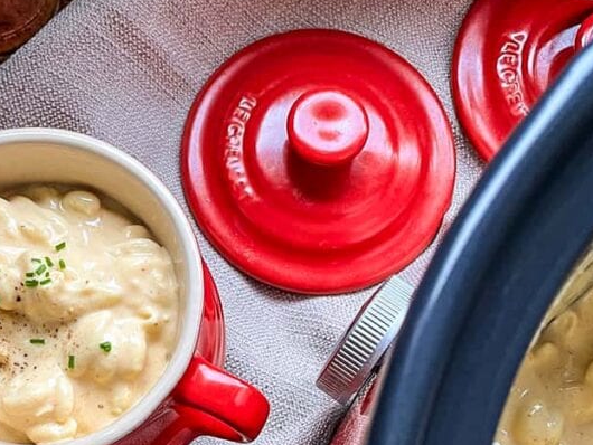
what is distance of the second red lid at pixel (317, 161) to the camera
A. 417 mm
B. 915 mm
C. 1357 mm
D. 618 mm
D.
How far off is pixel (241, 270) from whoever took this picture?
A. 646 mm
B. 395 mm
A.
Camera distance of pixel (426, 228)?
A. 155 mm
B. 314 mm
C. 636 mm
C.
